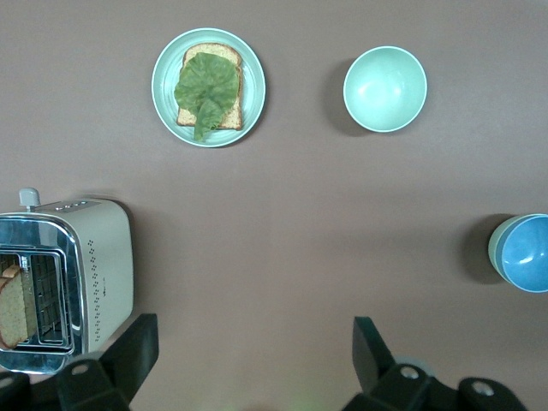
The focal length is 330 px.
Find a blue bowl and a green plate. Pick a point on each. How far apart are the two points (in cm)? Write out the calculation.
Blue bowl: pixel (518, 250), depth ≈ 61.0 cm
Green plate: pixel (169, 60), depth ≈ 58.3 cm
Offset in the image plane ≈ 72.2 cm
Depth offset = 61.0 − 58.3 = 2.7 cm
Straight-line distance = √(offset in the image plane² + depth offset²) = √(72.2² + 2.7²) = 72.3 cm
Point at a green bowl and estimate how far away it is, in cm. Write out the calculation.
Position in the image: (385, 81)
Edges: (385, 46), (385, 132)
Span in pixels = 132 − 46 = 86 px
Real span ≈ 13.6 cm
Distance from the camera = focal length × real span ÷ span in pixels = 330 × 13.6 ÷ 86 = 52.2 cm
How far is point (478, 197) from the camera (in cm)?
61.4
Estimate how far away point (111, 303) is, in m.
0.567
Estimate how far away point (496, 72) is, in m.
0.578
